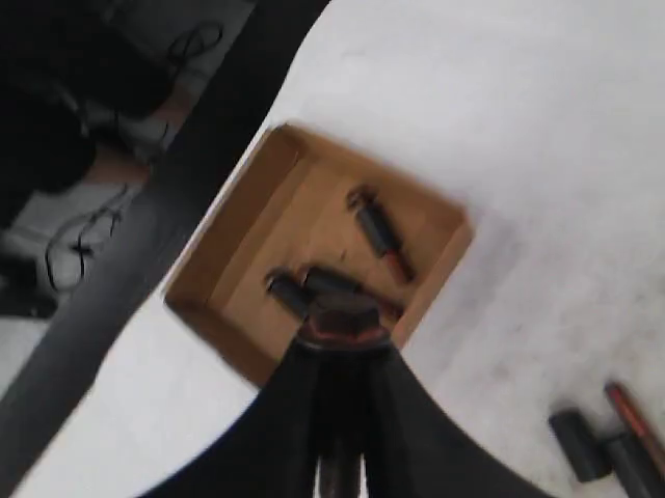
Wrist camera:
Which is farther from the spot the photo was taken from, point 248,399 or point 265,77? point 265,77
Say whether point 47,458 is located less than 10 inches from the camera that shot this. no
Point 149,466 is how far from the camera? ~14.3 inches
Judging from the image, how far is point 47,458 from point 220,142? ~10.9 inches
